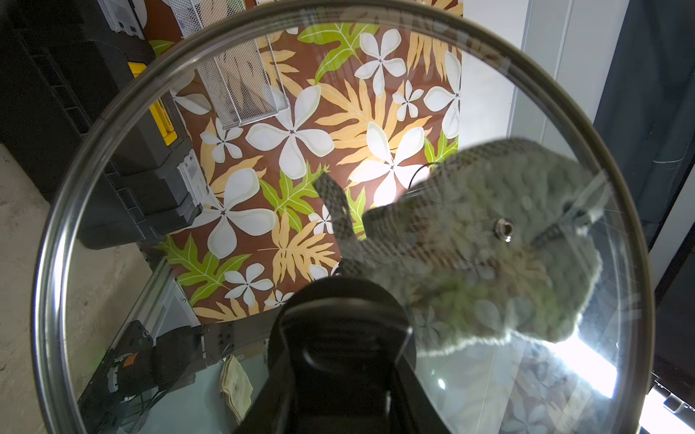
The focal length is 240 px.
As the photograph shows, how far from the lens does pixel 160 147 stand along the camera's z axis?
15.97 inches

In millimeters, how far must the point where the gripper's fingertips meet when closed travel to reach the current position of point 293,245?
675

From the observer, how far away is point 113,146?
108 millimetres

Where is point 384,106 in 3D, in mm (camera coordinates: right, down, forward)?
(111, -280, 679)

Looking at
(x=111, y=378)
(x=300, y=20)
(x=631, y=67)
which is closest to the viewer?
(x=300, y=20)

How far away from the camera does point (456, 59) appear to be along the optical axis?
0.69m

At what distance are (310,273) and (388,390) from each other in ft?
2.47

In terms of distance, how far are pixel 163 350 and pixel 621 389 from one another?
21.21 inches

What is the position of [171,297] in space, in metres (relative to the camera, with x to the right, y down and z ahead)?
(-0.455, 0.208, 0.638)

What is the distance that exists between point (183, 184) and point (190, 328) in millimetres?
242

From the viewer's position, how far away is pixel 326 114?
641 millimetres

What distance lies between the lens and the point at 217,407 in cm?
71.5

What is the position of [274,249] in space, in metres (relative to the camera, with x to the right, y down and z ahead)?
(-0.212, 0.102, 0.737)

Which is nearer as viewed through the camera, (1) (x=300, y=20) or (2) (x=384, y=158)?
(1) (x=300, y=20)

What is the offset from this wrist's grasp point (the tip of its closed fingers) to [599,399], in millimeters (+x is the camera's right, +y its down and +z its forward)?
(119, 31, 18)

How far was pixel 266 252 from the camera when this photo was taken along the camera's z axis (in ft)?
2.41

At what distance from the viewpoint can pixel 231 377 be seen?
2.528 feet

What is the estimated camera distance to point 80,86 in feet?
1.09

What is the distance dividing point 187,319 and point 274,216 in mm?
368

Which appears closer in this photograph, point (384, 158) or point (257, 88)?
point (257, 88)

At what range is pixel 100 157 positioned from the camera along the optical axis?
0.348ft

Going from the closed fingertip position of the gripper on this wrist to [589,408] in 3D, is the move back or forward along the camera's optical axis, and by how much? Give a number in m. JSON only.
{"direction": "forward", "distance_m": 0.020}

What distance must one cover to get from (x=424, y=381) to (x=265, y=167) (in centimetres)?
66.5

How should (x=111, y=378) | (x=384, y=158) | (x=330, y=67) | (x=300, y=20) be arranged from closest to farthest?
(x=300, y=20) → (x=111, y=378) → (x=330, y=67) → (x=384, y=158)

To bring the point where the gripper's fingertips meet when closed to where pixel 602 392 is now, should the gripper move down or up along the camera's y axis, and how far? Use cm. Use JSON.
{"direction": "down", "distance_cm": 3.0}

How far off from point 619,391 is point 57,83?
599mm

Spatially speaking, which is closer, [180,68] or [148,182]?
[180,68]
